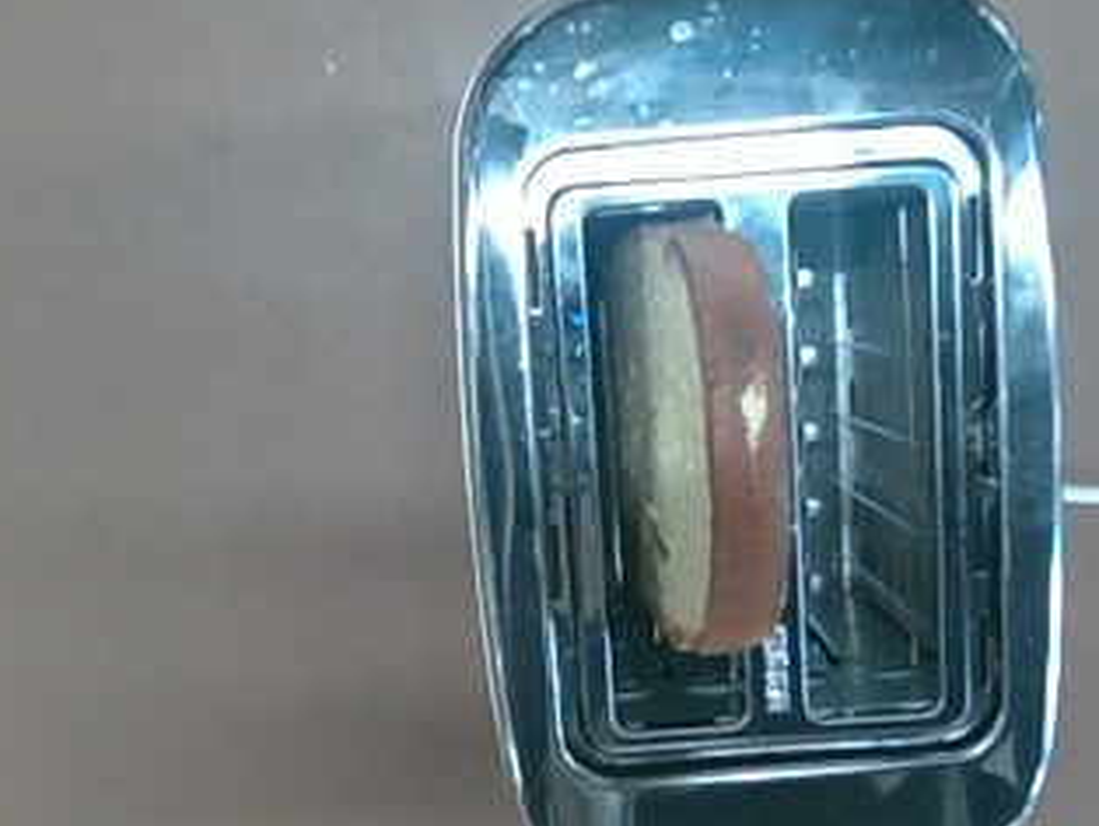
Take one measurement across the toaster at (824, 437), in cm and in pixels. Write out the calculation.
Real span ≈ 15.4 cm
Endpoints: (467, 451), (1058, 428)
Span in pixels = √((1058 − 467)² + (451 − 428)²) = 591 px
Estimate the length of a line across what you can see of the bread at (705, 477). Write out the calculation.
Real span ≈ 10.1 cm
Endpoints: (687, 222), (718, 652)
Span in pixels = √((718 − 687)² + (652 − 222)²) = 431 px
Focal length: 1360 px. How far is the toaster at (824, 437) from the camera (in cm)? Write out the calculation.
Depth = focal length × real span ÷ span in pixels = 1360 × 15.4 ÷ 591 = 35.4 cm
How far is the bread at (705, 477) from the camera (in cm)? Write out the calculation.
Depth = focal length × real span ÷ span in pixels = 1360 × 10.1 ÷ 431 = 31.9 cm
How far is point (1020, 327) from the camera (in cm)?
34.8
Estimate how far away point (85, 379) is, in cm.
53.3
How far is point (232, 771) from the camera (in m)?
0.56
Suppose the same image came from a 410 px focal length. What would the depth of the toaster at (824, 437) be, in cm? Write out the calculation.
Depth = focal length × real span ÷ span in pixels = 410 × 15.4 ÷ 591 = 10.7 cm
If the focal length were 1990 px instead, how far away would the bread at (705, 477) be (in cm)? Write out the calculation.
Depth = focal length × real span ÷ span in pixels = 1990 × 10.1 ÷ 431 = 46.6 cm
